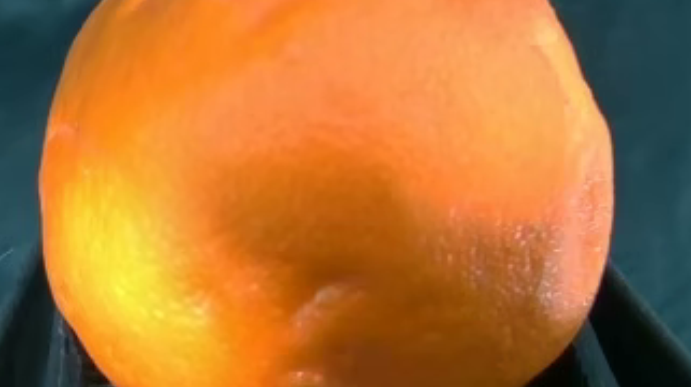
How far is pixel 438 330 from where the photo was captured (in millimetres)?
64

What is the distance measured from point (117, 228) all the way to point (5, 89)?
3.58 inches

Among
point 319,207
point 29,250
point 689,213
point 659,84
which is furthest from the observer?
point 689,213

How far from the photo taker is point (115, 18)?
2.70 inches

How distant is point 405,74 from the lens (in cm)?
6.0

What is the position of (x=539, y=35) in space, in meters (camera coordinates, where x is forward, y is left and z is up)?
(0.071, -0.018, 0.015)

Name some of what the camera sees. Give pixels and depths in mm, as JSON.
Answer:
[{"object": "orange", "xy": [328, 166], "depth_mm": 57}]

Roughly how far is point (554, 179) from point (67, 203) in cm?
4.6

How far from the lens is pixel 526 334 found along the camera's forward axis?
0.233ft

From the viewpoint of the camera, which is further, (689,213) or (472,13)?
(689,213)

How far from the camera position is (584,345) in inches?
3.22

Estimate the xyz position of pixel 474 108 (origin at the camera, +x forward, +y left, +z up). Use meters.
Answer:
(0.063, -0.011, 0.007)

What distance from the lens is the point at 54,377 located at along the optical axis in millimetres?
73

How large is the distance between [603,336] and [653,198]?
20.3 centimetres

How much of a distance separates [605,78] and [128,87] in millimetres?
205

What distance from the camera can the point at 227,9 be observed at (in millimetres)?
60

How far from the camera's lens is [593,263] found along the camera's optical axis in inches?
3.01

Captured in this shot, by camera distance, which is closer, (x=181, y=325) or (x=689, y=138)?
(x=181, y=325)
